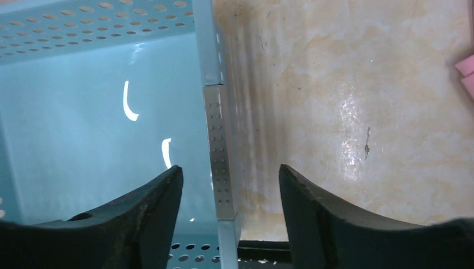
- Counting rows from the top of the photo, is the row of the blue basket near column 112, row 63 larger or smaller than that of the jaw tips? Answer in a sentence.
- The row number is smaller for the blue basket near column 112, row 63.
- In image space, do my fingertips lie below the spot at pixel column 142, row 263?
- No.
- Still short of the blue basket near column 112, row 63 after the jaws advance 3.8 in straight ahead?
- Yes
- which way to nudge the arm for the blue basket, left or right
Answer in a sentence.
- With the gripper as reference, the blue basket sits to the left.
